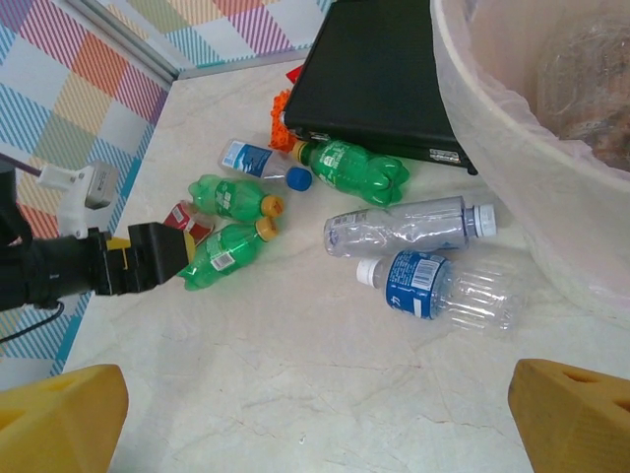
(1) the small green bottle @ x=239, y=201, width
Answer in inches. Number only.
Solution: 2
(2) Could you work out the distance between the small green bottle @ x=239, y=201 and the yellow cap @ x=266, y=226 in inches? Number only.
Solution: 2
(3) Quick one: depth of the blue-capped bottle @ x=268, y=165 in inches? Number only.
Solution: 21
